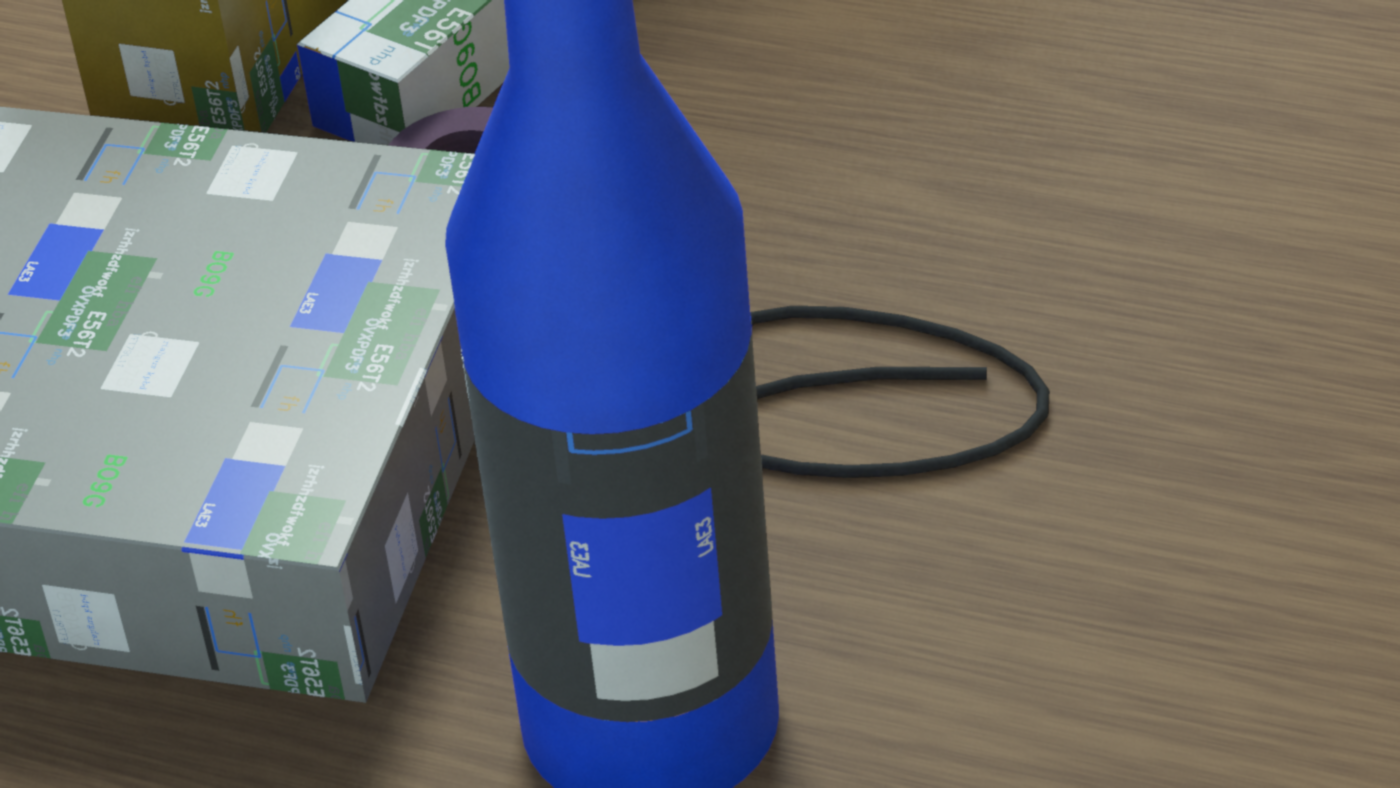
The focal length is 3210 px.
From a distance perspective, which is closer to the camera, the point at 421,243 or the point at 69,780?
the point at 69,780

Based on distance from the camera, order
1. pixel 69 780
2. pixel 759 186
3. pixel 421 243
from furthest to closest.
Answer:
pixel 759 186 > pixel 421 243 > pixel 69 780

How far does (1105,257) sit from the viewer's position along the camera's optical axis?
1.075 m

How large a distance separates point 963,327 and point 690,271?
27.9 cm

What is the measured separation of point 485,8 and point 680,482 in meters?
0.358

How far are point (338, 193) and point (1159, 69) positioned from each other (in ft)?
1.009

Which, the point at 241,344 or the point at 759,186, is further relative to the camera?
the point at 759,186

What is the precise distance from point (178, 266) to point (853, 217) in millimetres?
235

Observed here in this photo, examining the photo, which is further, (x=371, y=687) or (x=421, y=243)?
(x=421, y=243)

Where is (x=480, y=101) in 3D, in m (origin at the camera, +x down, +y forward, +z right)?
(-0.106, 1.158, -0.079)

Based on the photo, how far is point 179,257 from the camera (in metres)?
1.016

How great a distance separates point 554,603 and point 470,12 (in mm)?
339

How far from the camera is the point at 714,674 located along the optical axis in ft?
2.891

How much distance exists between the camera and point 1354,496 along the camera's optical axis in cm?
98.5

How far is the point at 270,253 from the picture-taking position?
1.014m

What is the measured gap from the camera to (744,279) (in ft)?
2.677

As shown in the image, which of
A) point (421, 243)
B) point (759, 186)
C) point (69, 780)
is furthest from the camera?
point (759, 186)

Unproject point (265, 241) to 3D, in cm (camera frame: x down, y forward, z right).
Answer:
(-4.8, 101.9, -13.8)

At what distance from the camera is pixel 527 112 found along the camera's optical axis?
2.530 feet

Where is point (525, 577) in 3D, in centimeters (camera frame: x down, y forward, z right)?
(4.9, 86.0, -4.7)

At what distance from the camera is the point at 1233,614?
0.953m

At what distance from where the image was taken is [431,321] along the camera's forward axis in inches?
38.79

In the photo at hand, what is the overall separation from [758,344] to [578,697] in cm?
20.6
